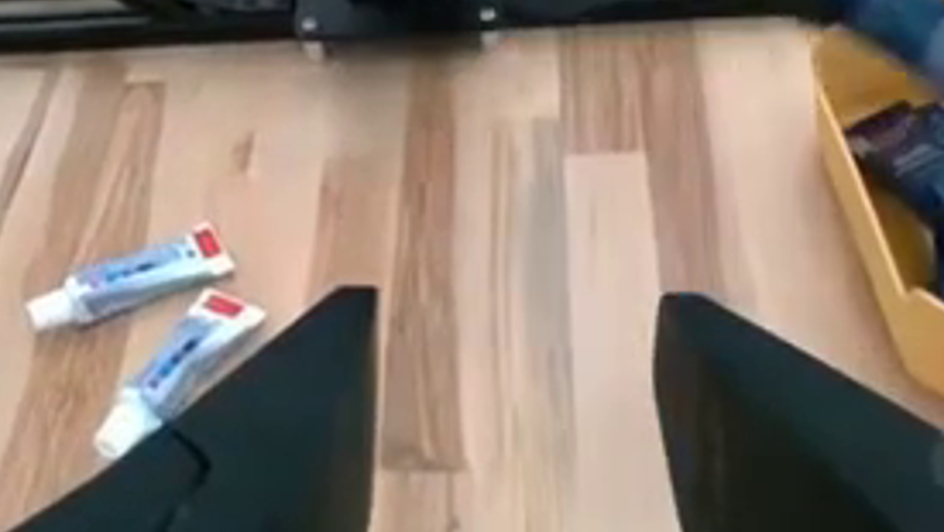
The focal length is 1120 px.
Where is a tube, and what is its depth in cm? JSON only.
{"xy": [224, 317], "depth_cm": 54.7}
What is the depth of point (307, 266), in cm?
58.0
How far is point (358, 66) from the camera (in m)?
0.681
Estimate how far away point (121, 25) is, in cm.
70.9
